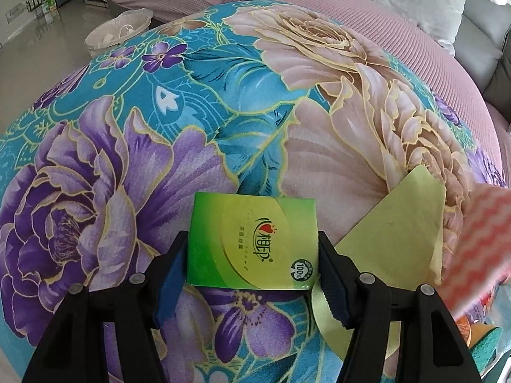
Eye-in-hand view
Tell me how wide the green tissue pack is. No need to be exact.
Around 6 centimetres across.
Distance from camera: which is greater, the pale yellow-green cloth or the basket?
The basket is the farther one.
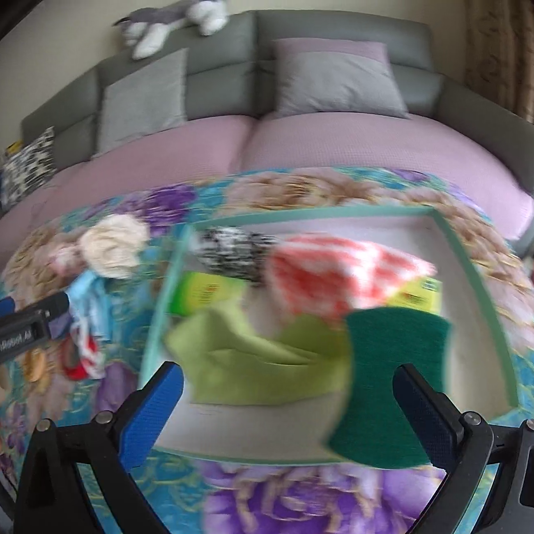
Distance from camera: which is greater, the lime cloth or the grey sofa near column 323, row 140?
The grey sofa is the farther one.
